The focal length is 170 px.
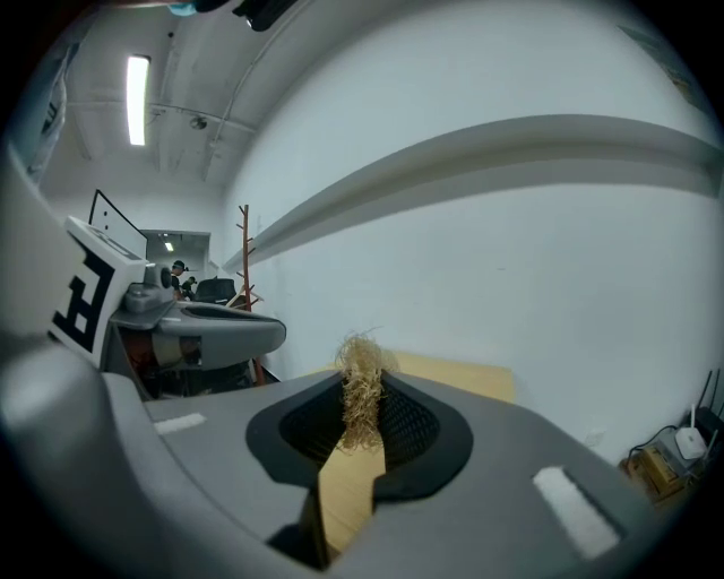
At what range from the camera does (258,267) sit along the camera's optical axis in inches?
62.27

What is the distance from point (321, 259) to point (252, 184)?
120.0cm

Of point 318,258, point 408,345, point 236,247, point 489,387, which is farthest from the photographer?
point 236,247

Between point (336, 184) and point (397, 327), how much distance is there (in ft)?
2.191

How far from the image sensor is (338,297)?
897mm

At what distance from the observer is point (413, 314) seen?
2.152 feet

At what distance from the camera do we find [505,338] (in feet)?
1.495

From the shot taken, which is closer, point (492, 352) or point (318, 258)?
point (492, 352)

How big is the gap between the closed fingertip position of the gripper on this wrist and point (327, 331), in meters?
0.915

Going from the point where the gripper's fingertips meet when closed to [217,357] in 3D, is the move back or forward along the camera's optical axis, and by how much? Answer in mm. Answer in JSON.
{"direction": "back", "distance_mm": 19}

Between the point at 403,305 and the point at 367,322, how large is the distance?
207 mm

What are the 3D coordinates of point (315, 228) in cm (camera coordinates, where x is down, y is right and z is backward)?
(-34.9, -29.6, -98.9)

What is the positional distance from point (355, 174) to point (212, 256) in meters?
3.098

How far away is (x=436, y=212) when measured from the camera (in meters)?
0.575

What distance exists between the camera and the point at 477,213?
1.606 ft

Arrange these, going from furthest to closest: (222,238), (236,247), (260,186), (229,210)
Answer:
1. (222,238)
2. (229,210)
3. (236,247)
4. (260,186)

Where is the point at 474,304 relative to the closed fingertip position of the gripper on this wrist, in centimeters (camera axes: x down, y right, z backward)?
(1.0, 38.3, -41.2)

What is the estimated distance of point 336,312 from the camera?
916 mm

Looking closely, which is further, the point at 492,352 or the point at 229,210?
the point at 229,210

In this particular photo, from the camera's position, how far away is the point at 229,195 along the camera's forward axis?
204.9cm

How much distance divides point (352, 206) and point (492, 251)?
649 millimetres

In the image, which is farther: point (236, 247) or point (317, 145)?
point (236, 247)

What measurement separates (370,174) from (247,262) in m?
1.063

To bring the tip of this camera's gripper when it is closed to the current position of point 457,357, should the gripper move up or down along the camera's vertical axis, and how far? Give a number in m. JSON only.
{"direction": "down", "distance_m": 0.209}

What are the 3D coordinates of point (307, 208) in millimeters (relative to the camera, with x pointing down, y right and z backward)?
(-431, -314, -873)

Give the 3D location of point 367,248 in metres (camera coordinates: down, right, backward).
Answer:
(-0.175, 0.015, -0.771)

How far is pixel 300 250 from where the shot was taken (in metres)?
1.093
